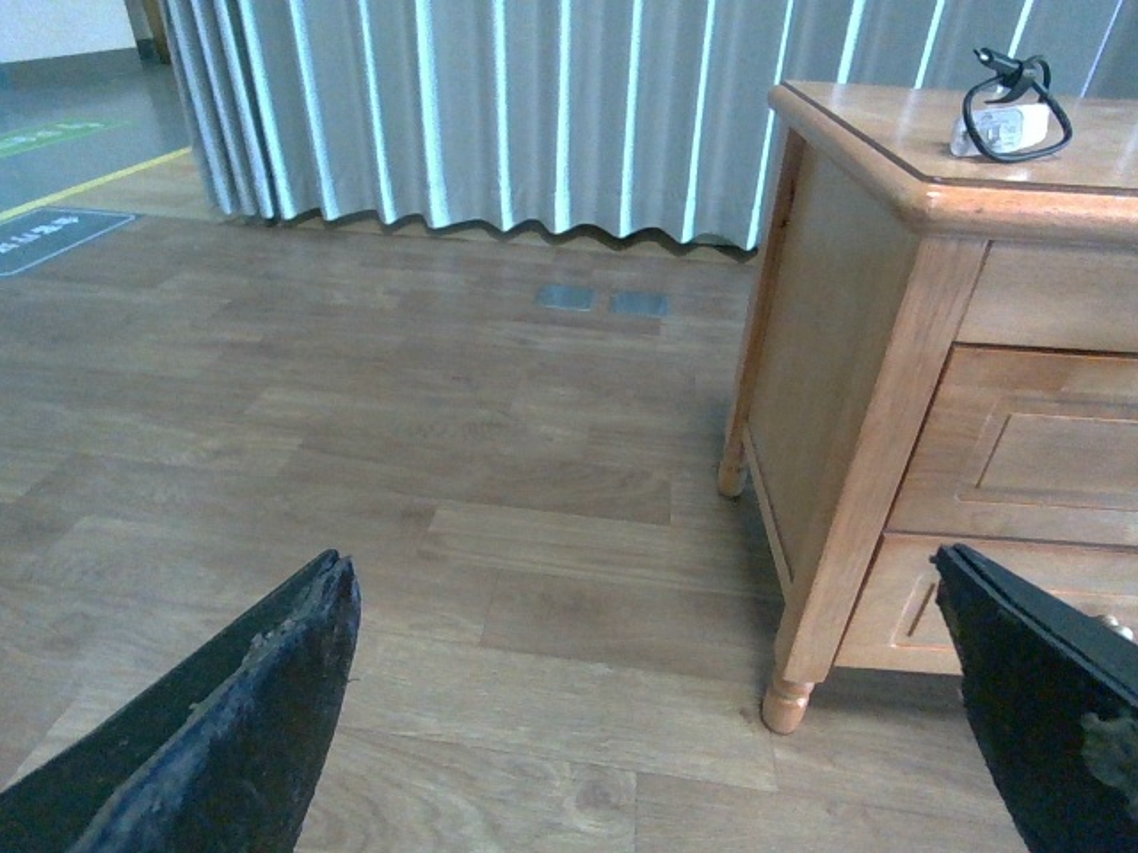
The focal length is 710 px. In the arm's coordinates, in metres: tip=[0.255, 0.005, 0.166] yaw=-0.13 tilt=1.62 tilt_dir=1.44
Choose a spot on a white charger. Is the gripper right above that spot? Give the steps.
White charger: at (1000, 125)
Where the gripper would land: below the picture
Offset right in the picture ≈ 0.239 m
Offset up in the picture ≈ 0.362 m
Picture right, in the arm's axes = (cos(yaw), sin(yaw)) = (cos(-0.13), sin(-0.13)) = (0.992, -0.130)
Picture up, in the arm's axes = (-sin(yaw), cos(yaw)) = (0.130, 0.992)
Move = offset right × picture right + offset up × picture up = 0.239 × (0.992, -0.130) + 0.362 × (0.130, 0.992) = (0.284, 0.328) m
New position = tip + move = (0.255, 0.005) + (0.284, 0.328) = (0.539, 0.333) m
Distance to move = √(0.284² + 0.328²) = 0.434 m
Lined up (within 0.02 m)? 0.434 ≥ 0.02, so no
